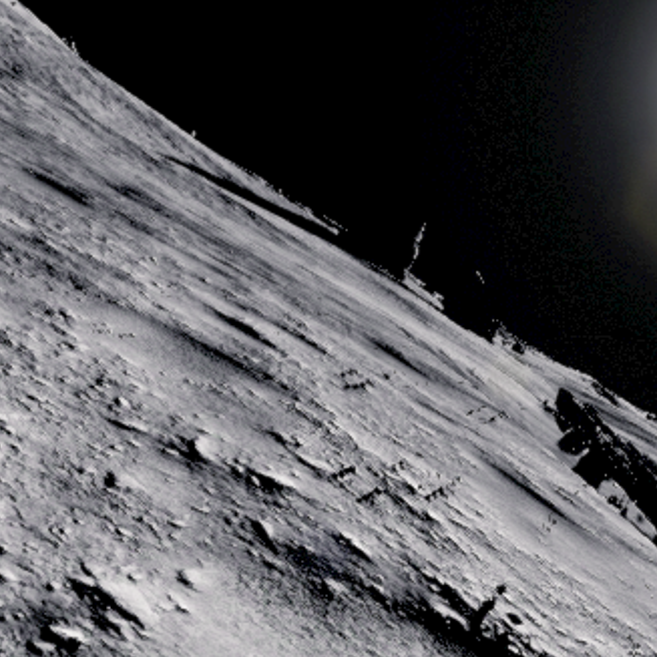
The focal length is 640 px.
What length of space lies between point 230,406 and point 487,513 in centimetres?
158

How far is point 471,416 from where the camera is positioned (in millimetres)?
6823

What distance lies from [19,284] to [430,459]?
2.31 metres

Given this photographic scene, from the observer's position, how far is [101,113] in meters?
39.3

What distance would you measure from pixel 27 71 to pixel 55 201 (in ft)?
113

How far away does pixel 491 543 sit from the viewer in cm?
278

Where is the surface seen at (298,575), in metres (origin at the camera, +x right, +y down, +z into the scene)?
(-0.07, 0.62, 1.54)

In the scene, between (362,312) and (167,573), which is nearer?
(167,573)

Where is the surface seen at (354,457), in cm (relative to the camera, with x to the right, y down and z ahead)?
(13, 59, 288)

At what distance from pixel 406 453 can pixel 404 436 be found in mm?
443

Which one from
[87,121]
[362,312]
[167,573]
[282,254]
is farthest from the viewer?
[87,121]

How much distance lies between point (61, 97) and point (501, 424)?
34129 millimetres

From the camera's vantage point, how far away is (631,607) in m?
3.07

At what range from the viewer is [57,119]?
2397cm

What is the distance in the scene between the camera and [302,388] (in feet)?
12.1

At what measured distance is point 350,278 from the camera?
28412mm

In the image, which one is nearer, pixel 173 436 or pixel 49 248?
pixel 173 436

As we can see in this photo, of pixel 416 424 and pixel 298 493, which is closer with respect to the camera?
pixel 298 493

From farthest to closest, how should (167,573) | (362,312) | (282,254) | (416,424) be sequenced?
(282,254) > (362,312) > (416,424) > (167,573)

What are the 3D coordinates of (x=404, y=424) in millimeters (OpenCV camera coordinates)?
(547, 689, 4444)

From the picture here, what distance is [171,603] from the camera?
1231mm

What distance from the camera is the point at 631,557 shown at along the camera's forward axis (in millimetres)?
4216

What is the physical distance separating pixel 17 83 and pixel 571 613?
30153 mm
